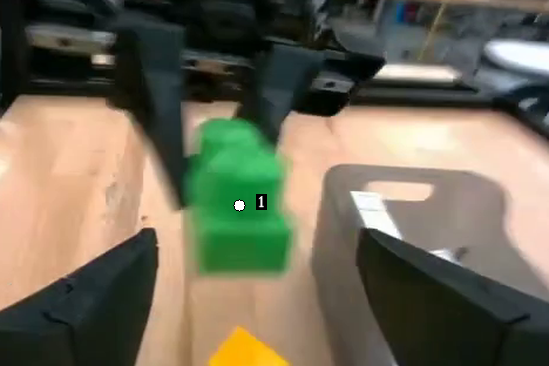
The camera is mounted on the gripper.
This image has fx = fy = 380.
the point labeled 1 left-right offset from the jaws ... 0.005 m left
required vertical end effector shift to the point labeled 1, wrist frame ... 0.007 m up
